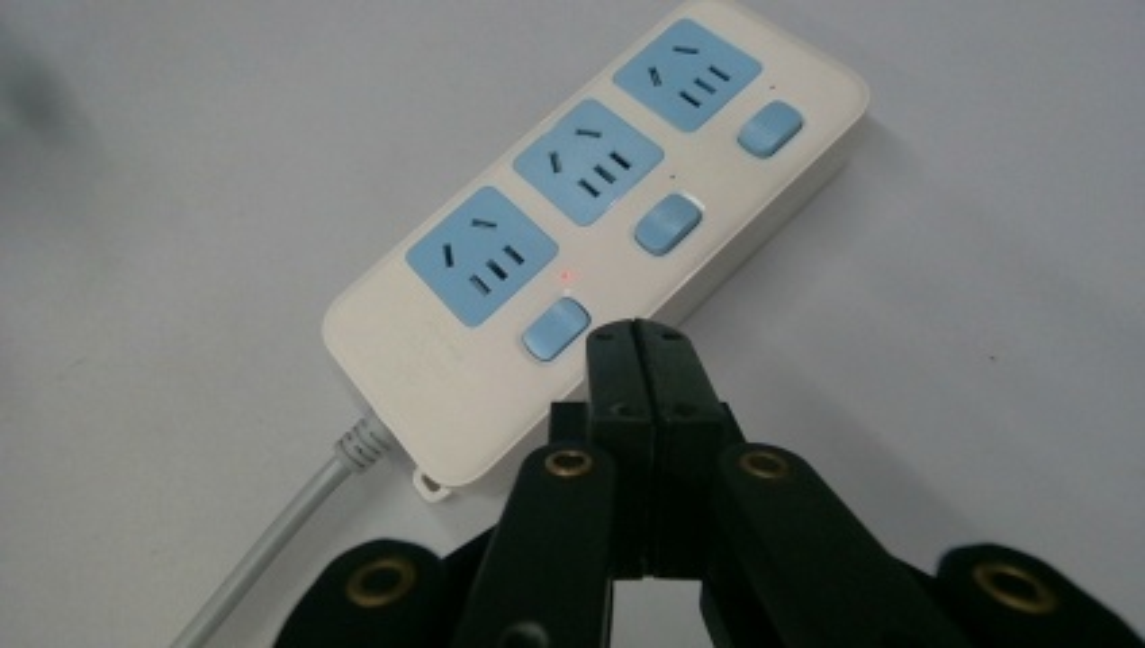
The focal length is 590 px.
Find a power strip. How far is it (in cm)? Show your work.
Position in the image: (614, 217)
Endpoints: (381, 417), (811, 48)
Span in the image = √((811 - 381)² + (417 - 48)²) = 567 px
Physical span ≈ 16.5 cm
Depth = focal length · physical span / span in the image = 590 · 16.5 / 567 = 17.2 cm
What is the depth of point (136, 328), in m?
0.22
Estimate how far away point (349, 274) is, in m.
0.21
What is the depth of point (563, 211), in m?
0.17
